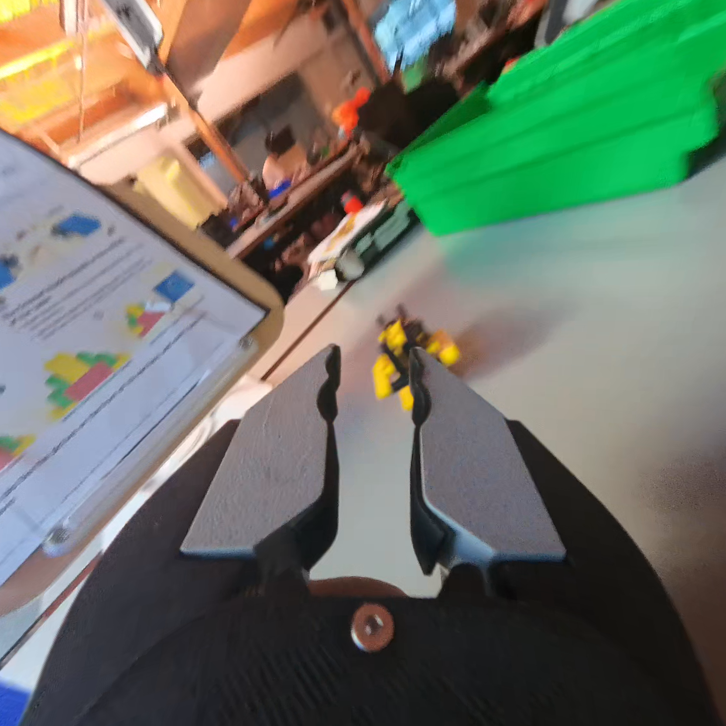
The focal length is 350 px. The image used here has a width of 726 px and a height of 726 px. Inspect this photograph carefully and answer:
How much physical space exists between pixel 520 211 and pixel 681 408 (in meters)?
0.280

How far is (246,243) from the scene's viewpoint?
1776mm

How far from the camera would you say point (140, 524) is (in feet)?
0.222

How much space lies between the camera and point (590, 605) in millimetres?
52

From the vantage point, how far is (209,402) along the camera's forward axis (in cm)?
31.1

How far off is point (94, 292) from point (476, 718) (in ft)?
1.279

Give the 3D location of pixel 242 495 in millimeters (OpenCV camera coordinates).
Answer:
(-25, 28, 73)

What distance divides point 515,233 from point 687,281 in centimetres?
18.2

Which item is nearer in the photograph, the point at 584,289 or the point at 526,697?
the point at 526,697

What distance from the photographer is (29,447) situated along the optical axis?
264mm

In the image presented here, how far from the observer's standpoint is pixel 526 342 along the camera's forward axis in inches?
9.10

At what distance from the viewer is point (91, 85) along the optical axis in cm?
509.7

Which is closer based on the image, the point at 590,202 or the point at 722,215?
the point at 722,215

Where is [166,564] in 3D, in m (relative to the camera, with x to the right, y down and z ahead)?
(-0.034, 0.036, 0.061)

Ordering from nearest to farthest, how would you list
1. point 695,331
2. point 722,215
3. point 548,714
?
1. point 548,714
2. point 695,331
3. point 722,215

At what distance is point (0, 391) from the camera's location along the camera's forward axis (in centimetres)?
27.3

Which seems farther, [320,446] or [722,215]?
[722,215]

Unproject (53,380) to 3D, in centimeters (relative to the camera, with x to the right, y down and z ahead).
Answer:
(-24.2, 1.6, 28.6)

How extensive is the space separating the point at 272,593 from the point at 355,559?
5.81 inches

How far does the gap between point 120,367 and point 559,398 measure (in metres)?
0.331

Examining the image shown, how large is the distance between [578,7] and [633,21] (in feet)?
1.084

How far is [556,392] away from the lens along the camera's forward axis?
18.9 centimetres

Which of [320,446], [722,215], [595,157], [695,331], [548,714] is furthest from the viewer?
[595,157]
